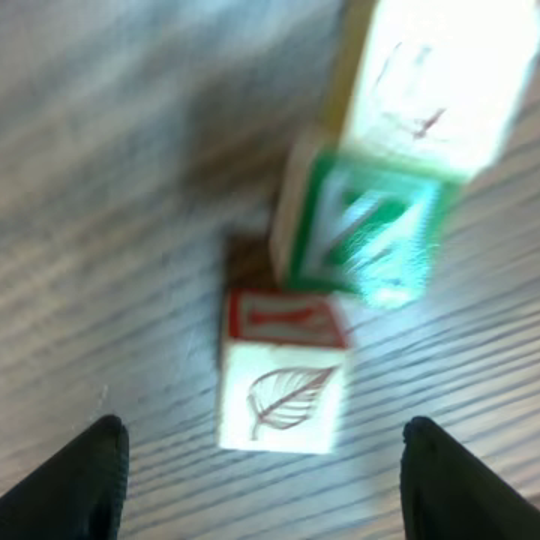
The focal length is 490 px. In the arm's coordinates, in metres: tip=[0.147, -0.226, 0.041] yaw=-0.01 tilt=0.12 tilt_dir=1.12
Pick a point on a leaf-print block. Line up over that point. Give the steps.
Leaf-print block: pixel (285, 354)
Where the gripper would land: (251, 387)
Error right in the image: about 0.008 m
Error up in the image: about 0.008 m
Image right, in the arm's axes = (cos(yaw), sin(yaw)) = (cos(-0.01), sin(-0.01)) = (1.000, -0.010)
Image up, in the arm's axes = (-sin(yaw), cos(yaw)) = (0.010, 1.000)
Move = error right * image right + error up * image up = 0.008 * (1.000, -0.010) + 0.008 * (0.010, 1.000) = (0.008, 0.008) m
Target = tip + move = (0.147, -0.226) + (0.008, 0.008) = (0.155, -0.218) m
Distance to move = sqrt(0.008^2 + 0.008^2) = 0.011 m
Lined up to begin with (within 0.02 m)? 0.011 < 0.02, so yes
